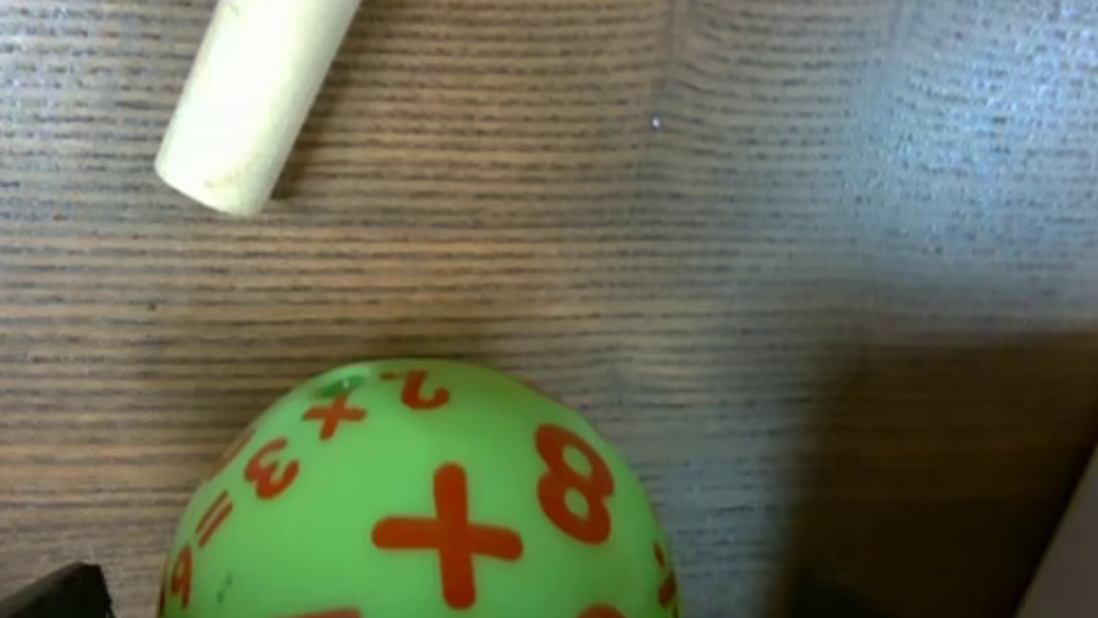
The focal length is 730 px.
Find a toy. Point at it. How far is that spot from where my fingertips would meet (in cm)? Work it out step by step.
Where the fingertips would meet: at (443, 602), depth ≈ 9.5 cm
Toy: at (420, 596), depth ≈ 6.9 cm
Forward = object depth - fingertip depth = 6.9 - 9.5 = -2.6 cm
Right of the fingertips ≈ -0.2 cm
Down from the fingertips ≈ -1.0 cm
Distance = sqrt(forward^2 + right^2 + down^2) = sqrt((-2.6)^2 + (-0.2)^2 + (-1.0)^2) = 2.8 cm
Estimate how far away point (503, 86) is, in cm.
10.8
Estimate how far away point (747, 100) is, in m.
0.114
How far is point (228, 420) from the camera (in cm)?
12.2
